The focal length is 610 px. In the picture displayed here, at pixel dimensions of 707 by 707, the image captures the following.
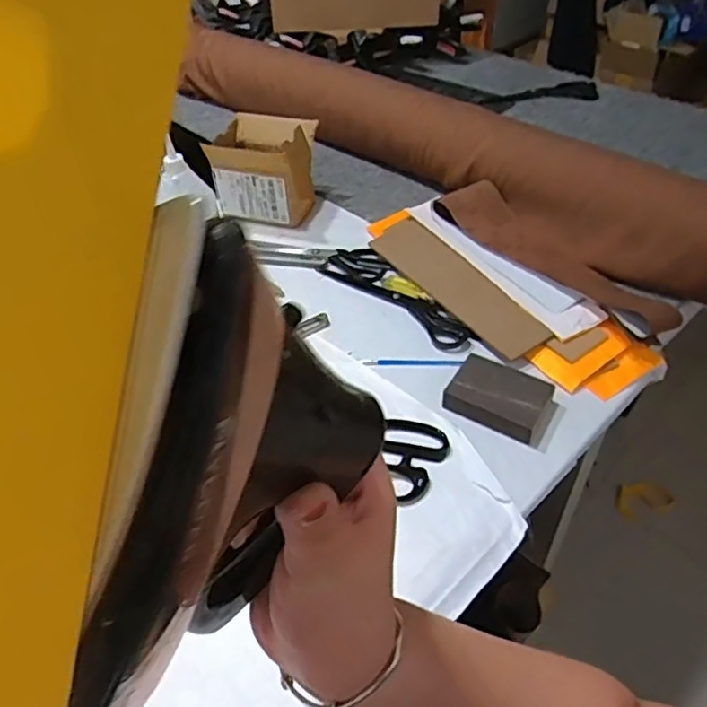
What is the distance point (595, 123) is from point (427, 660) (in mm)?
1043

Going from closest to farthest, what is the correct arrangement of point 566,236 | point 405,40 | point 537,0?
point 566,236 → point 405,40 → point 537,0

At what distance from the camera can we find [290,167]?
82.9cm

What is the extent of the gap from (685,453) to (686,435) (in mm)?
42

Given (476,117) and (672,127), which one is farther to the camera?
(672,127)

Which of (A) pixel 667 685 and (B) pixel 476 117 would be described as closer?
(B) pixel 476 117

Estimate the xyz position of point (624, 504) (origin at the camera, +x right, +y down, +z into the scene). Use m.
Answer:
(0.612, 0.341, 1.373)

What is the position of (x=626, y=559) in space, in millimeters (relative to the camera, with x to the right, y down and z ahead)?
(580, 437, 1293)

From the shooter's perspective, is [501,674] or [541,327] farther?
[541,327]

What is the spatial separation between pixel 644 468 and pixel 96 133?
5.190ft

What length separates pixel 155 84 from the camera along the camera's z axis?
130 millimetres

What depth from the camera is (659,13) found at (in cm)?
181.5

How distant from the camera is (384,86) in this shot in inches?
36.90

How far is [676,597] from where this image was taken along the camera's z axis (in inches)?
48.96

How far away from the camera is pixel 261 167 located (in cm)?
84.2

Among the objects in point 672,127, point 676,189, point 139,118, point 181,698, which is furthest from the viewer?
point 672,127

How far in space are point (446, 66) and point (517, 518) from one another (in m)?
1.114

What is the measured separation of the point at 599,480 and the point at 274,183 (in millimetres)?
1082

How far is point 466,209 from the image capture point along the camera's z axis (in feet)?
2.691

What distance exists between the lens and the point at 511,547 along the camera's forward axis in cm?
52.8

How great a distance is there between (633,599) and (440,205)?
0.948 meters

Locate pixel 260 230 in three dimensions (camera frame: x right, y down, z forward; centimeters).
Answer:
(-13.7, -18.2, 89.8)

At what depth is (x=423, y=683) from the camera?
28.8 cm
